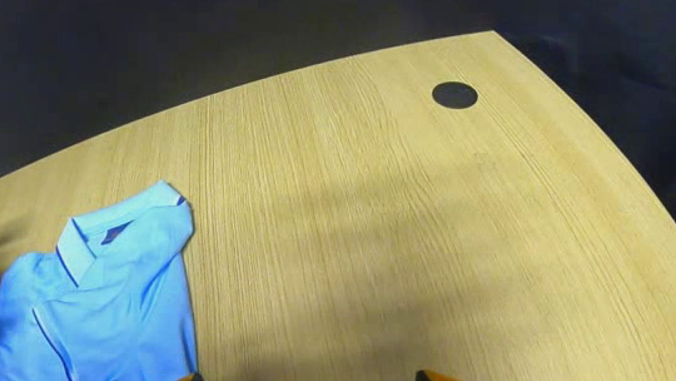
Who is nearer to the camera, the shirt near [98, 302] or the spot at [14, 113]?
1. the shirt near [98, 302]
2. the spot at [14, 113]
1

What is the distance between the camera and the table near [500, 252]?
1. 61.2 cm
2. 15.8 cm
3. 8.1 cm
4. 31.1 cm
4

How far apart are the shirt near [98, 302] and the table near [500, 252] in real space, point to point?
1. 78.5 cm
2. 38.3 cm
2

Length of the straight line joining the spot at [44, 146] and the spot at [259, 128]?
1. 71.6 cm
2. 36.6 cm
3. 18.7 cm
2

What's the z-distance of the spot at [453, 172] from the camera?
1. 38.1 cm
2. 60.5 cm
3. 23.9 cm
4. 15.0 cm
1

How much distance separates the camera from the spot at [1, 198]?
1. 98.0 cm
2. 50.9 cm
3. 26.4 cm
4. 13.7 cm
2

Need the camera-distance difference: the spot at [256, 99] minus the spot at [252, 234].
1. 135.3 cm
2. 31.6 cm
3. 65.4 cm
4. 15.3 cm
4

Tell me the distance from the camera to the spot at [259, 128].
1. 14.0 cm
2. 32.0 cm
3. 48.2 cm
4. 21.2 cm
3

